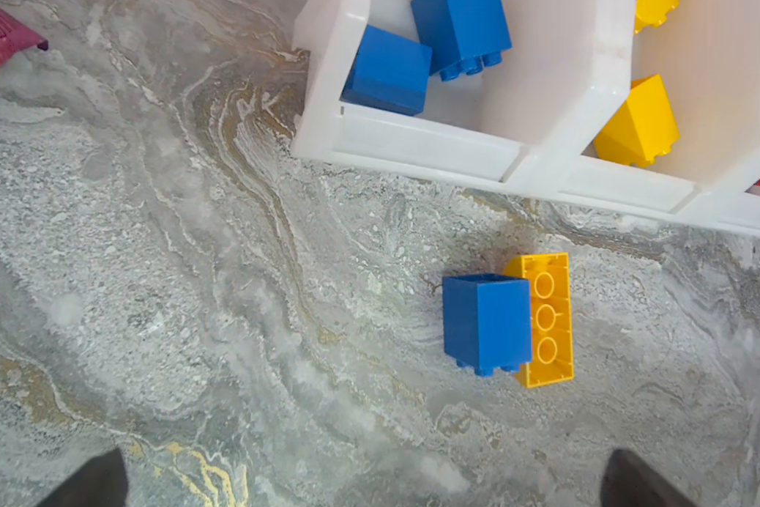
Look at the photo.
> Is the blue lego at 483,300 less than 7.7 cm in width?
yes
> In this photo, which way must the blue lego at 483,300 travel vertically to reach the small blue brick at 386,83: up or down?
up
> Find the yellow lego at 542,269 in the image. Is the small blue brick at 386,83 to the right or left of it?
left
